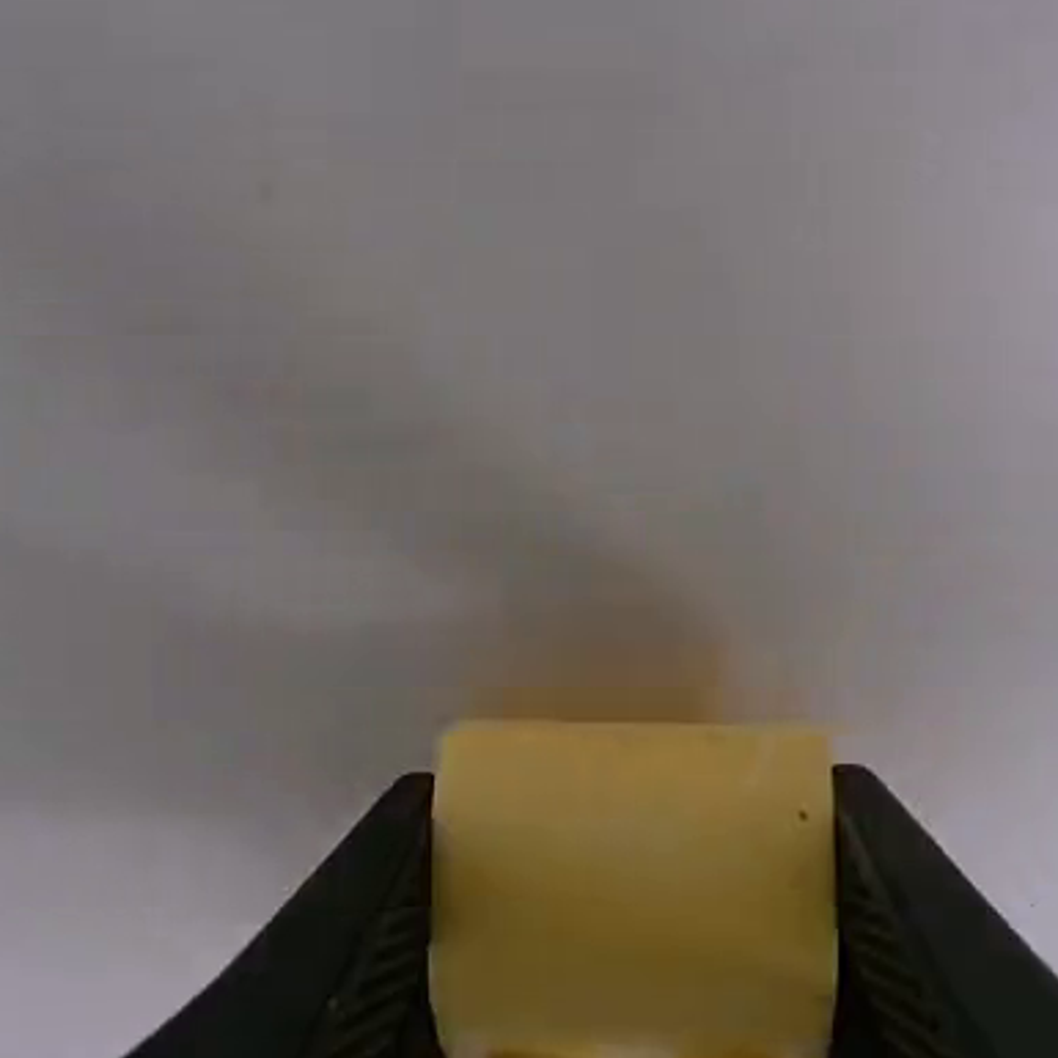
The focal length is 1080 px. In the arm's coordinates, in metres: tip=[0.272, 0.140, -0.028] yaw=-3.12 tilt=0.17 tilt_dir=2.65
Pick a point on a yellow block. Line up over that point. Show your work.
Yellow block: at (583, 938)
Where the gripper would land: (620, 696)
Error right in the picture ≈ -0.008 m
Error up in the picture ≈ 0.019 m (measured in the arm's xy plane; from this camera angle, the point appears below the landing spot)
Picture right, in the arm's axes = (cos(yaw), sin(yaw)) = (cos(-3.12), sin(-3.12)) = (-1.000, -0.022)
Picture up, in the arm's axes = (-sin(yaw), cos(yaw)) = (0.022, -1.000)
Move = error right × picture right + error up × picture up = -0.008 × (-1.000, -0.022) + 0.019 × (0.022, -1.000) = (0.008, -0.019) m
Target = tip + move = (0.272, 0.140) + (0.008, -0.019) = (0.280, 0.121) m
Distance to move = √(0.008² + (-0.019)²) = 0.021 m
Lined up before the move (within 0.02 m)? 0.021 ≥ 0.02, so no
